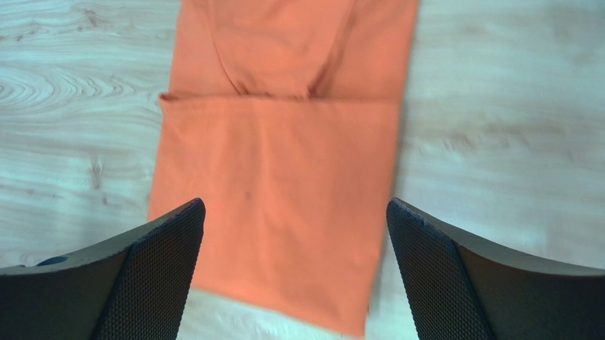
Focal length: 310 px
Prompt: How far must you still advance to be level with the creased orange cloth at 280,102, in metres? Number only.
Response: 0.148

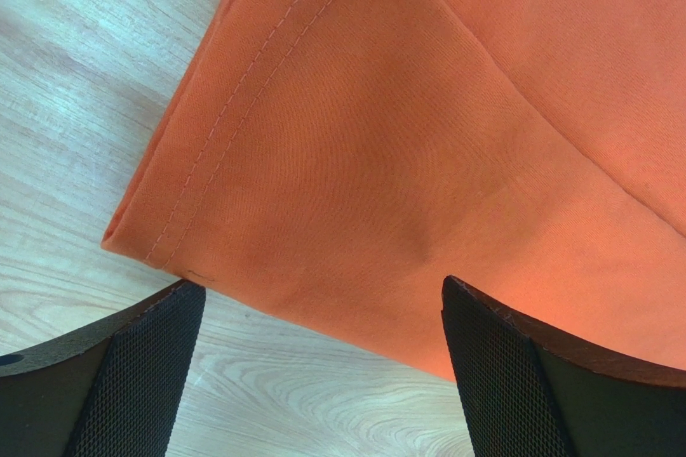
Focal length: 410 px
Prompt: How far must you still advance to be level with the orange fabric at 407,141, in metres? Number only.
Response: 0.034

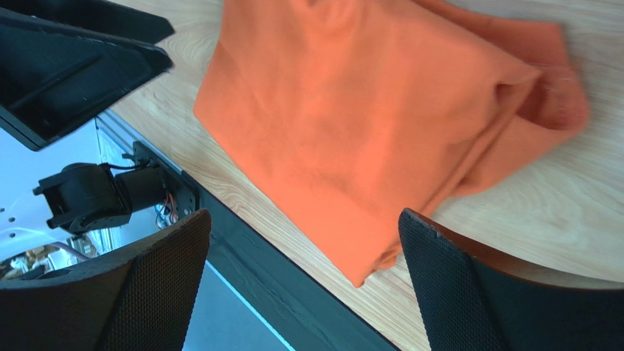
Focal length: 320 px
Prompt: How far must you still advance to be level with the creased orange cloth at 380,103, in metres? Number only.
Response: 0.075

